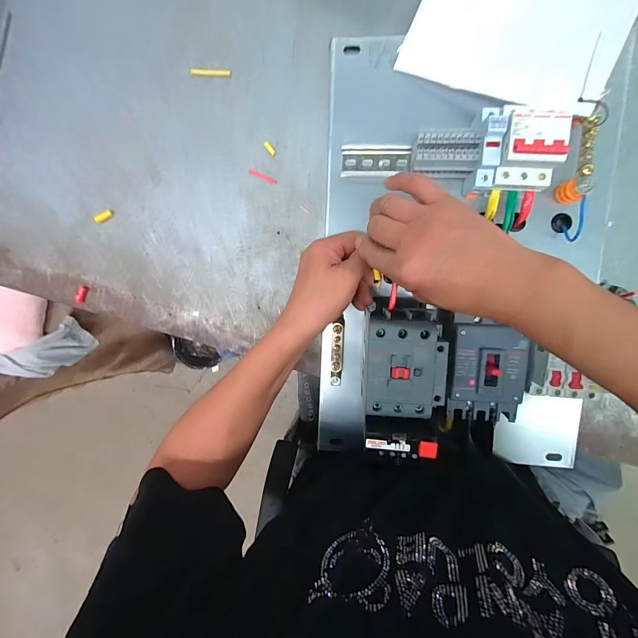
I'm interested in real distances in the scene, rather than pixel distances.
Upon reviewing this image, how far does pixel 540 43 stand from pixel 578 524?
0.666 m

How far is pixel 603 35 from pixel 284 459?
24.39 inches

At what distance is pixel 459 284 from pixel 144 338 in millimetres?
918

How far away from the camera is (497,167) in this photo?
335 mm

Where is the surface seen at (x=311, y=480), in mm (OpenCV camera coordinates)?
(-11, 235, 478)

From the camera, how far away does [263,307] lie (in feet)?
1.445

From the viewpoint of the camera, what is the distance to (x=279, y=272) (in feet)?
1.420

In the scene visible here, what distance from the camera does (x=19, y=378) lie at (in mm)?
628

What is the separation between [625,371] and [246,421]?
0.331 meters

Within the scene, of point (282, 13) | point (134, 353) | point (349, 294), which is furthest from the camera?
point (134, 353)

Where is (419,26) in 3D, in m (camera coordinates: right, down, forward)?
(0.113, -0.329, 0.369)

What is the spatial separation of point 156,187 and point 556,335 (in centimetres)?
46.8

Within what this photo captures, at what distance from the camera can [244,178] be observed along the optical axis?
0.419 meters

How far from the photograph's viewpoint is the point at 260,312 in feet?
1.447

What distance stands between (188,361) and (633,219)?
109.3cm

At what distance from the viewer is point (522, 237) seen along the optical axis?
0.392 meters

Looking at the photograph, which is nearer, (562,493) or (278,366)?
(278,366)

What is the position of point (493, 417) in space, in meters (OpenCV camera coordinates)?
(0.194, 0.109, 0.365)

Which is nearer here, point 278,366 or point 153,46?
point 278,366

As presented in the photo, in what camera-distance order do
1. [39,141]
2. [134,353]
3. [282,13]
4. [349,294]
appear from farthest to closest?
[134,353], [39,141], [282,13], [349,294]

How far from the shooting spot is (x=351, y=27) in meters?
0.382

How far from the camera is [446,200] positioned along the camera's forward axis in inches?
10.58

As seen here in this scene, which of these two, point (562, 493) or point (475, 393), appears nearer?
point (475, 393)
